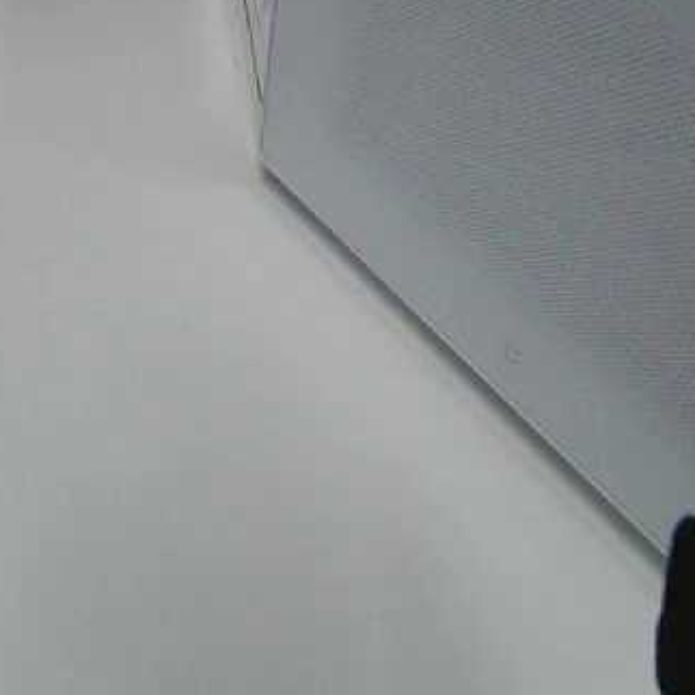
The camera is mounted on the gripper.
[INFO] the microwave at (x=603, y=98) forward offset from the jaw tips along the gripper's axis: 24.0 centimetres
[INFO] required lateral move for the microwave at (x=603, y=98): right
